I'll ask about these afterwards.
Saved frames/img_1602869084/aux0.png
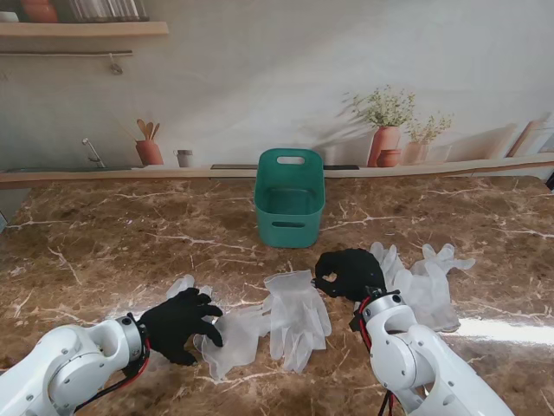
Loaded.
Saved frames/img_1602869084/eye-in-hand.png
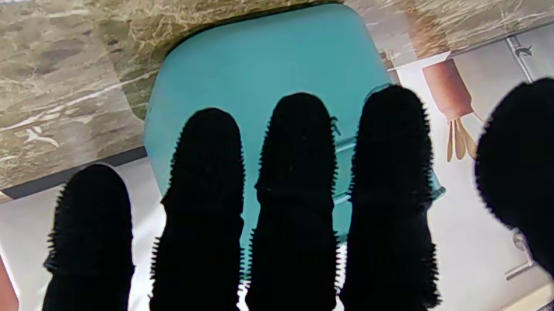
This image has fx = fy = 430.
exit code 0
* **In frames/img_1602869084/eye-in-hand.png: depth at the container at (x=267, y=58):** 25.8 cm
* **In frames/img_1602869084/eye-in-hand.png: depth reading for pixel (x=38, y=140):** 34.5 cm
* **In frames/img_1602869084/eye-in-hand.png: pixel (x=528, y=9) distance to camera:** 55.7 cm
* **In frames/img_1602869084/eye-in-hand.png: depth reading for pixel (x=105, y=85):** 29.0 cm
